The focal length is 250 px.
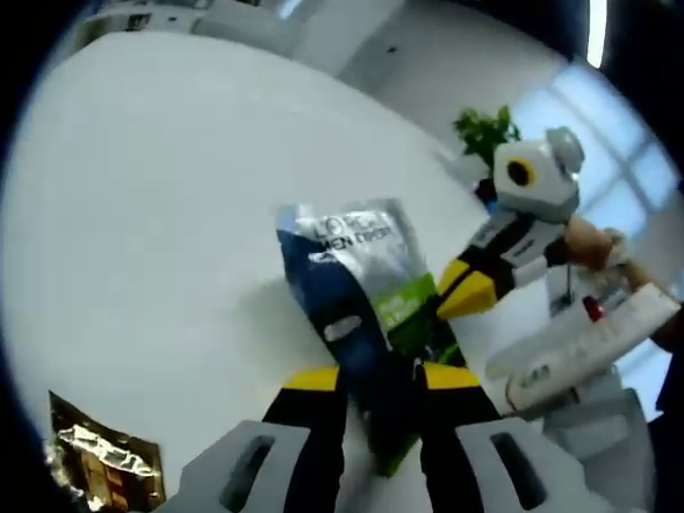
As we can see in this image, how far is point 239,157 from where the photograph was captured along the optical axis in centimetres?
19.6

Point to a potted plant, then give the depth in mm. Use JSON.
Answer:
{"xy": [483, 131], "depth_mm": 737}

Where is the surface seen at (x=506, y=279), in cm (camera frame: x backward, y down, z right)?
(-14.6, 1.6, 11.6)

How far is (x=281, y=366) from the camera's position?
114 mm

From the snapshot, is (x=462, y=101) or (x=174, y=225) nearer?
(x=174, y=225)

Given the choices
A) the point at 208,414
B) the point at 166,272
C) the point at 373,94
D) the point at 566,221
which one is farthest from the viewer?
the point at 373,94

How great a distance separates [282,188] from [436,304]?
154 millimetres

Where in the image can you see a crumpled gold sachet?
[100, 468]

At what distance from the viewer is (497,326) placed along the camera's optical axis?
0.888 feet

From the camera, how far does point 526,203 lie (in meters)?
0.164

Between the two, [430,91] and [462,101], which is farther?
[430,91]

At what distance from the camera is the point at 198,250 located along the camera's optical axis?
0.125m

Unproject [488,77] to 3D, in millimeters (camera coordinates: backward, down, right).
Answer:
(-1639, -1819, 1376)

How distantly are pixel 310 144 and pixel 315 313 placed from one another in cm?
24.0

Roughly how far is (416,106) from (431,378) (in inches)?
110.10

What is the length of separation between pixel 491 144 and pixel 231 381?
3.141 feet

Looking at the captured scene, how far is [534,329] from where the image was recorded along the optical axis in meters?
0.370

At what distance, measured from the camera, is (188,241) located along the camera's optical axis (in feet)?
0.408

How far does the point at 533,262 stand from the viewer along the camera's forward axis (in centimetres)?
13.9
